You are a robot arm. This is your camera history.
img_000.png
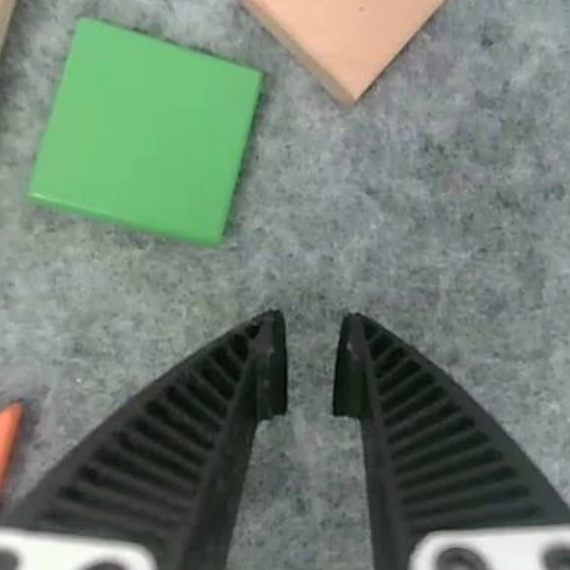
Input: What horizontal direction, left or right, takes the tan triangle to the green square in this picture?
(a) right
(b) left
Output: (b) left
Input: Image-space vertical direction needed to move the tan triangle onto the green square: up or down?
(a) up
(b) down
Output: (b) down
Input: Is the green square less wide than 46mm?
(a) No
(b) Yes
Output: (b) Yes
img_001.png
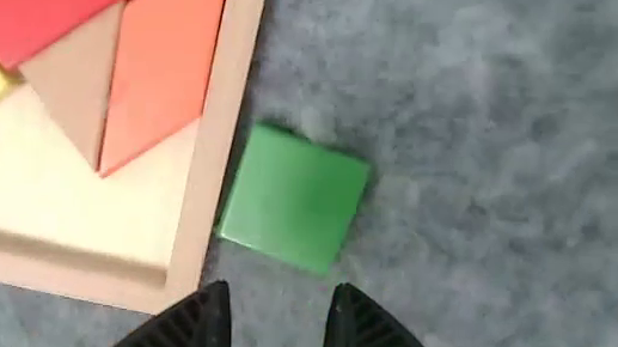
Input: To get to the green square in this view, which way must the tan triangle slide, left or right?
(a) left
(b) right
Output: (b) right
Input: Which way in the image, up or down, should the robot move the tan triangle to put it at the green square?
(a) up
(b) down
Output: (b) down
